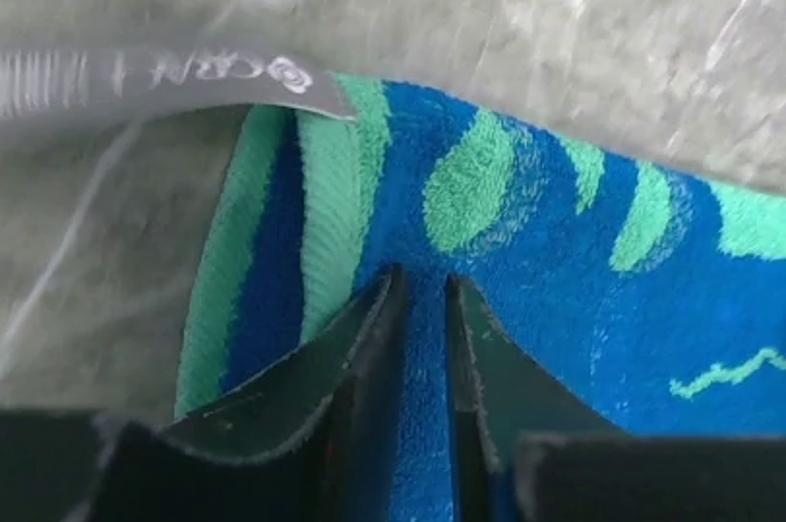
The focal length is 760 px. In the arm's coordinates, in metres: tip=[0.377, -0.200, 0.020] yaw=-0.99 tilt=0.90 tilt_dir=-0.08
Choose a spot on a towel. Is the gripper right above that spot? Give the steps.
Towel: at (651, 281)
Where the gripper would land: (417, 285)
Gap right in the picture ≈ 0.072 m
Gap up in the picture ≈ -0.013 m
Picture right, in the arm's axes = (cos(yaw), sin(yaw)) = (cos(-0.99), sin(-0.99)) = (0.549, -0.836)
Picture up, in the arm's axes = (-sin(yaw), cos(yaw)) = (0.836, 0.549)
Move = gap right × picture right + gap up × picture up = 0.072 × (0.549, -0.836) + (-0.013) × (0.836, 0.549) = (0.029, -0.067) m
Goal = tip + move = (0.377, -0.200) + (0.029, -0.067) = (0.406, -0.267) m
Distance to move = √(0.029² + (-0.067)²) = 0.073 m
Lined up (within 0.02 m)? 0.073 ≥ 0.02, so no
